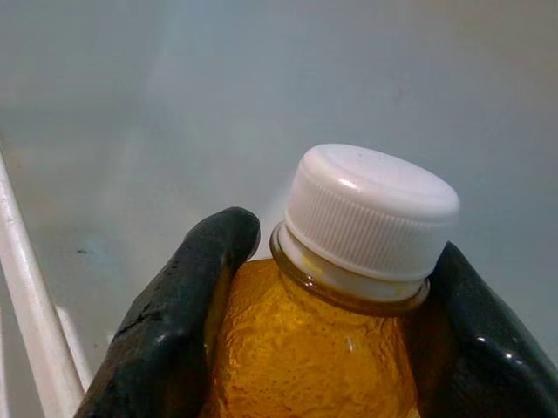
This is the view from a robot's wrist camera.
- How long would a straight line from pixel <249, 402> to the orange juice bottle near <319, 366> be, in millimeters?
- Roughly 14 mm.
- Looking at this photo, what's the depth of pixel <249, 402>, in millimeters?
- I'd estimate 62 mm.
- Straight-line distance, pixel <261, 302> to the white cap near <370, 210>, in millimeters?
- It's about 27 mm.
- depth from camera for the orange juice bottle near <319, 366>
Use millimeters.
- Its depth is about 62 mm.
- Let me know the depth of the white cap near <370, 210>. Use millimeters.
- Roughly 59 mm from the viewpoint.
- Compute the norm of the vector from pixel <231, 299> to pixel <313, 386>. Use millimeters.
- approx 22 mm
